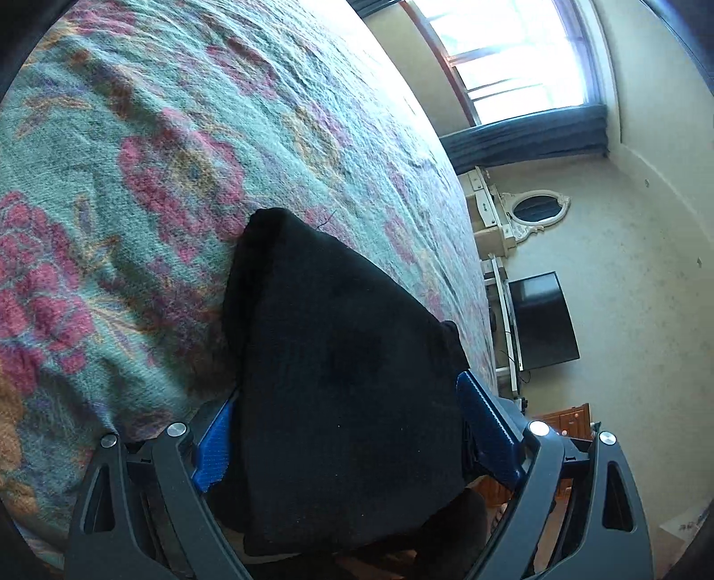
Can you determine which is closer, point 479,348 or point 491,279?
point 479,348

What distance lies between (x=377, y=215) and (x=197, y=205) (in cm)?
19.0

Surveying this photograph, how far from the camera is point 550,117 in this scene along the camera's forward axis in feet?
6.630

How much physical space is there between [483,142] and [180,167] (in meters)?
3.383

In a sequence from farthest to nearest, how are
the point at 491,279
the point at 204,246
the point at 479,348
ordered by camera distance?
the point at 491,279 > the point at 479,348 > the point at 204,246

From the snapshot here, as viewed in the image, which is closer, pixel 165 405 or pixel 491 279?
pixel 165 405

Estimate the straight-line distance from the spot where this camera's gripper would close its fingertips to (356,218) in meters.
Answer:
0.136

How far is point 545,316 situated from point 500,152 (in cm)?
205.4

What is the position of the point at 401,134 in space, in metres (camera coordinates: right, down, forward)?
(0.088, -0.340, 0.483)

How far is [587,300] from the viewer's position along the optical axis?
1.800 m

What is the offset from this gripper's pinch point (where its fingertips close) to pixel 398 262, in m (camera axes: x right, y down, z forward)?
(0.041, -0.073, 0.146)

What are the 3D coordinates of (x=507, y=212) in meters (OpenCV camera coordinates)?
(1.707, -1.010, 2.692)

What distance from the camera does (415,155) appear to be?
547 millimetres

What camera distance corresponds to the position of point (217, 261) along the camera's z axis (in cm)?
10.2

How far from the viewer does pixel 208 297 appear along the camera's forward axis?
9.6 centimetres

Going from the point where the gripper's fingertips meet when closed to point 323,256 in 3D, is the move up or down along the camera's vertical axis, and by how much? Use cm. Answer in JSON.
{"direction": "up", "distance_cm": 6.1}

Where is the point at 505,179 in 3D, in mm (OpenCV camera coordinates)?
(1923, -1573, 2945)

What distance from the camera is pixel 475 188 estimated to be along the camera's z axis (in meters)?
2.661

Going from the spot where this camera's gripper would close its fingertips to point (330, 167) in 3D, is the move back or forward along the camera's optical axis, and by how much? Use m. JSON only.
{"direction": "forward", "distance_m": 0.073}

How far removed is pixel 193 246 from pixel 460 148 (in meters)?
3.333

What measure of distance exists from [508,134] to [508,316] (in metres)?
2.135

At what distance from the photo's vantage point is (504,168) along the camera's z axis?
2.839m

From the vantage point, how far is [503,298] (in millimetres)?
2005

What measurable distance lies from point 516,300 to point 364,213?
2.261 m

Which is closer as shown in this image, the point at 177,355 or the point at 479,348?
the point at 177,355

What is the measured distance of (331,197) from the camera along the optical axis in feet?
0.633

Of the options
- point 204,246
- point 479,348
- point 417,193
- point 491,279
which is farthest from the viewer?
point 491,279
